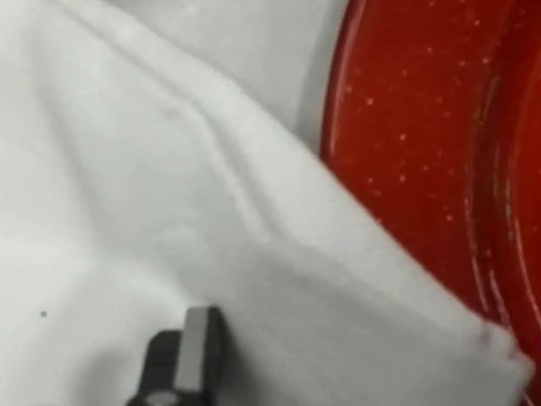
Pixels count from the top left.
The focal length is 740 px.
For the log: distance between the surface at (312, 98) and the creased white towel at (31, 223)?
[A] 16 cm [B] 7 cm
B
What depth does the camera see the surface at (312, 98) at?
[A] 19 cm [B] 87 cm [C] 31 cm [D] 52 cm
A
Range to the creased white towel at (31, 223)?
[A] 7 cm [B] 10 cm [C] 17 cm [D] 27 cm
C
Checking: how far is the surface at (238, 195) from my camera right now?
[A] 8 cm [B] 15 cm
B
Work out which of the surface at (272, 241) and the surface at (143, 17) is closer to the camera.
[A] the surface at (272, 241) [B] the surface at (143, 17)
A
